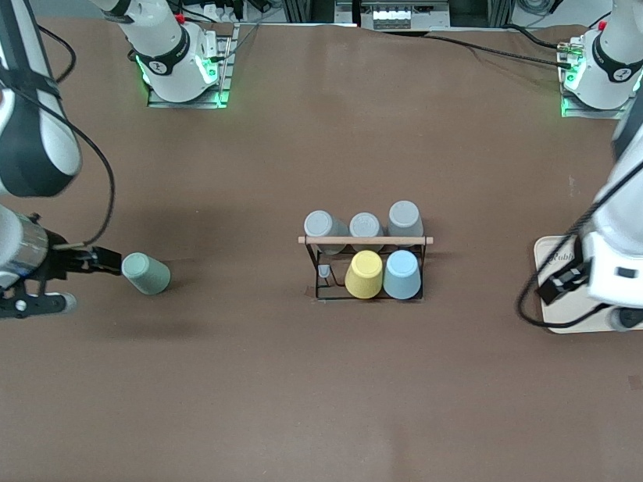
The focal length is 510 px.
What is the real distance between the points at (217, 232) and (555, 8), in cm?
193.1
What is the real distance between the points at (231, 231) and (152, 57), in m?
0.421
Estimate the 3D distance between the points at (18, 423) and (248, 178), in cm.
69.4
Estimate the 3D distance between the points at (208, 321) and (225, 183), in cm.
33.5
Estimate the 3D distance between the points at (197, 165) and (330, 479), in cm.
77.8
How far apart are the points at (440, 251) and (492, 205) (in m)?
0.171
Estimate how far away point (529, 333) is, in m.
1.084
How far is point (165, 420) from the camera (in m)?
1.022
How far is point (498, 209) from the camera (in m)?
1.177
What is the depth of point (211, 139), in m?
1.236
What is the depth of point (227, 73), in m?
1.307
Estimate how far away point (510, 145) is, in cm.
123.1
